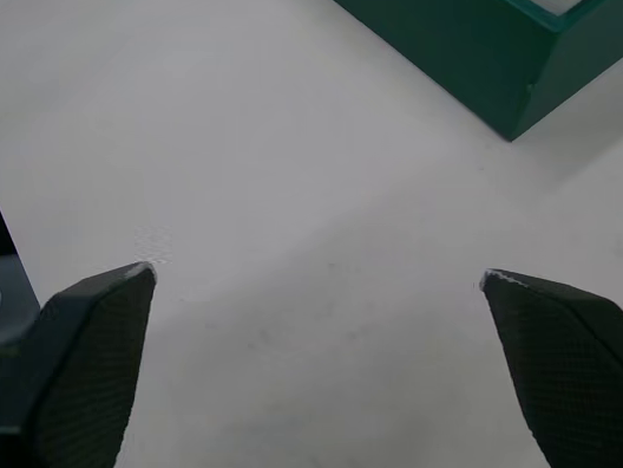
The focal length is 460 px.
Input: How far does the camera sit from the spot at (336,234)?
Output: It's roughly 0.178 m from the lens.
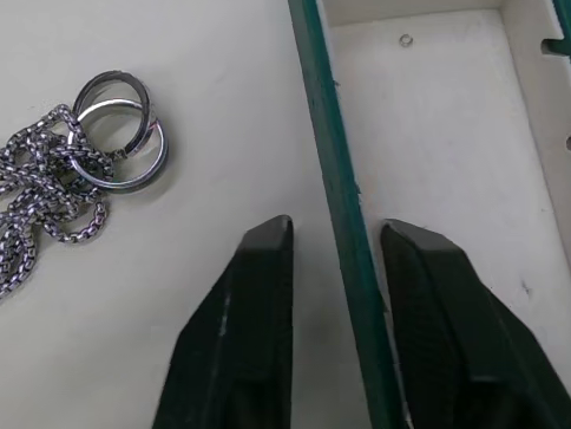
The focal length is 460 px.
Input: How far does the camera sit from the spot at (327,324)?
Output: It's roughly 0.098 m from the lens.
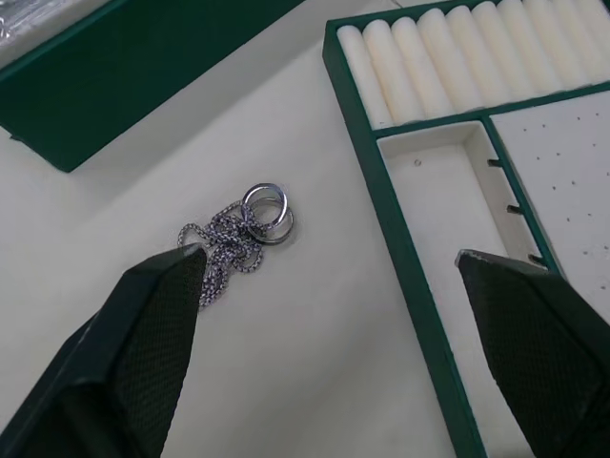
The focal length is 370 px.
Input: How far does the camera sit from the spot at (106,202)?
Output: It's roughly 0.165 m from the lens.
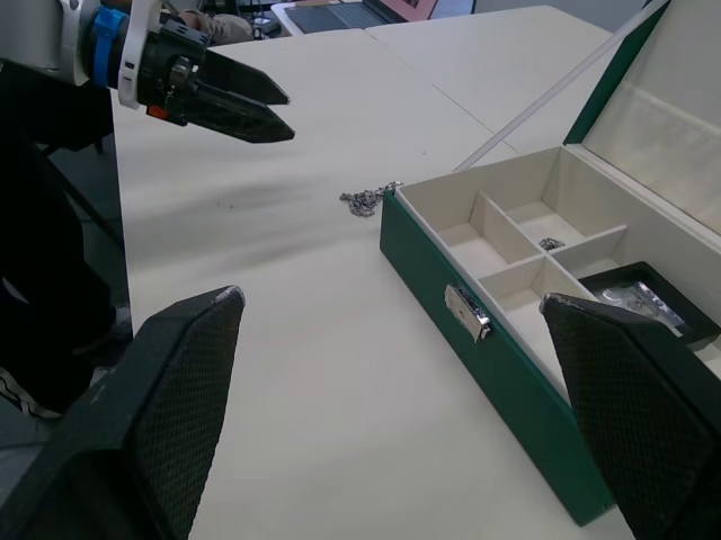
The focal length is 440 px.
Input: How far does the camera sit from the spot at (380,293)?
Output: It's roughly 0.325 m from the lens.
